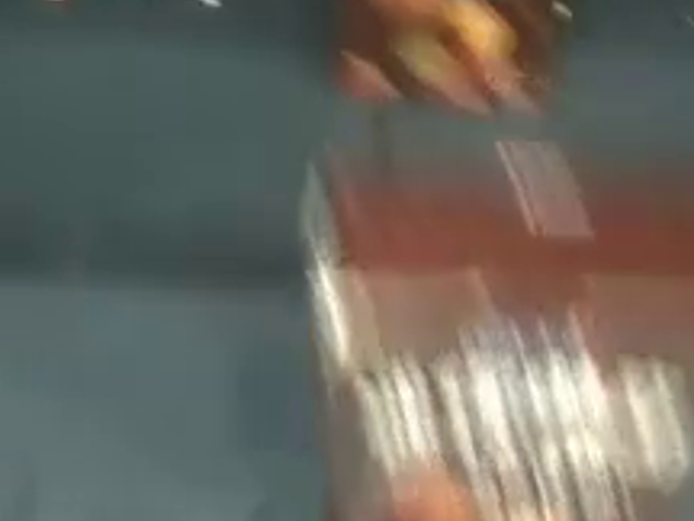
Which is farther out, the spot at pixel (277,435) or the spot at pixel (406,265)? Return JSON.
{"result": "spot at pixel (277,435)"}
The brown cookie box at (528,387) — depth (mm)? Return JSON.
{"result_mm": 254}
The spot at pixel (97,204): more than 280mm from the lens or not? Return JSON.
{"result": true}
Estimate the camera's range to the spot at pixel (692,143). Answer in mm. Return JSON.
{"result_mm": 465}
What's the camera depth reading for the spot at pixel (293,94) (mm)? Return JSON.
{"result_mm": 478}
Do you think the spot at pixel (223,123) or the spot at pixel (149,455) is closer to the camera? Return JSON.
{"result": "spot at pixel (149,455)"}
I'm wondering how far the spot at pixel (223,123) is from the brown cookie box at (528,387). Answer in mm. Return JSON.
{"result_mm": 249}
